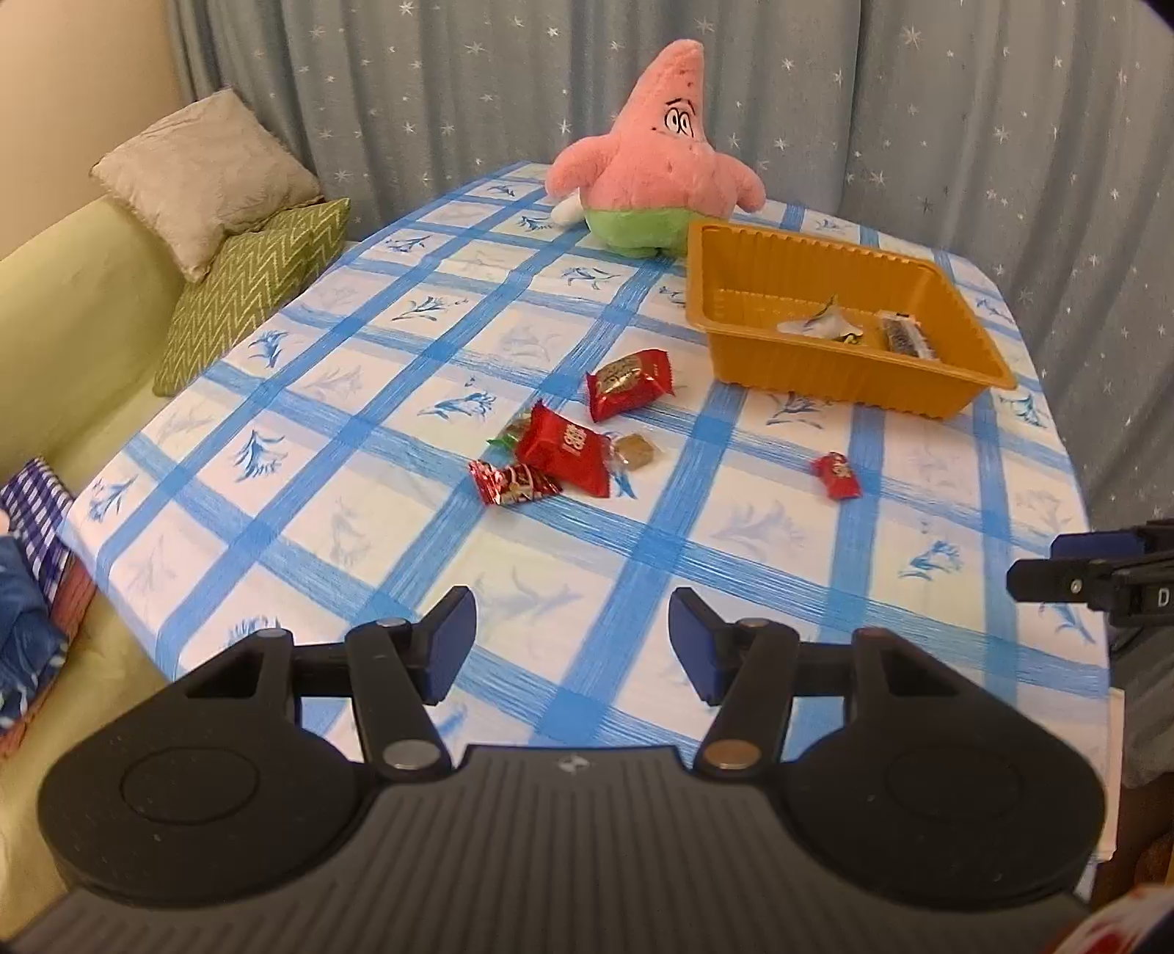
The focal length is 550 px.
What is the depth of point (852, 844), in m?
0.04
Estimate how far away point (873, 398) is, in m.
0.39
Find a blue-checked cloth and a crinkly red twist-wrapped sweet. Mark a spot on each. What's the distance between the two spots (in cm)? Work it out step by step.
Blue-checked cloth: at (299, 492), depth ≈ 35.2 cm
Crinkly red twist-wrapped sweet: at (569, 452), depth ≈ 33.6 cm
Difference across the image ≈ 19.1 cm
Depth difference = 35.2 - 33.6 = 1.6 cm
Distance = √(difference across the image² + depth difference²) = √(19.1² + 1.6²) = 19.2 cm
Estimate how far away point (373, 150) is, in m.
1.04
